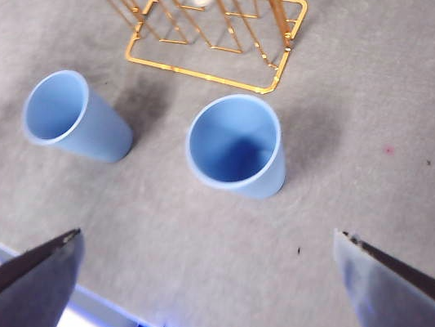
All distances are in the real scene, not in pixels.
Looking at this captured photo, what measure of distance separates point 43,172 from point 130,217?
156mm

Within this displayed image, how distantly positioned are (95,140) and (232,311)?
0.234m

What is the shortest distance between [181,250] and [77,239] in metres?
0.311

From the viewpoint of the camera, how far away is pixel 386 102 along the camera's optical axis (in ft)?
1.256

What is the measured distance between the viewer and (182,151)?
1.466 feet

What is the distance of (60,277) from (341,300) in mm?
309

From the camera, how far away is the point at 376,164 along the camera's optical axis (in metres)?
0.368

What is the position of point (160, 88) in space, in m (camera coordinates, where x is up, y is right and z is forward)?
(0.099, -0.075, 0.486)

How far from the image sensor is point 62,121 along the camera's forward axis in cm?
44.4

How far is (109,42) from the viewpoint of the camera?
0.539m

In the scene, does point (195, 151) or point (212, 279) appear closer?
point (195, 151)

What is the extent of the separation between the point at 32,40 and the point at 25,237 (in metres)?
0.317

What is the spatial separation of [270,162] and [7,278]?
0.238 m

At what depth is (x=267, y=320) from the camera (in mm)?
76

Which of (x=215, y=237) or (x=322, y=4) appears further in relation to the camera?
(x=322, y=4)

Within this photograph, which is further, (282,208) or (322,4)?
(322,4)

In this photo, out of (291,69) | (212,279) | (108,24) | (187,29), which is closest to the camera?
(212,279)

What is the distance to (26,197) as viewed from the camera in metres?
0.501

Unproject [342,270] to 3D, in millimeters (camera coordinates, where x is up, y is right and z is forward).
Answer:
(-32, 37, 108)

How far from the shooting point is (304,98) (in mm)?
414

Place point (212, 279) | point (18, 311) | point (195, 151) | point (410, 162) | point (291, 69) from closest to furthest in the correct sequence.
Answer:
point (18, 311) → point (195, 151) → point (410, 162) → point (212, 279) → point (291, 69)

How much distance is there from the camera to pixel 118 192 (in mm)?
458

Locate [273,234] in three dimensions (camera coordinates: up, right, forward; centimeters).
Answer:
(-7.4, 5.8, 38.2)
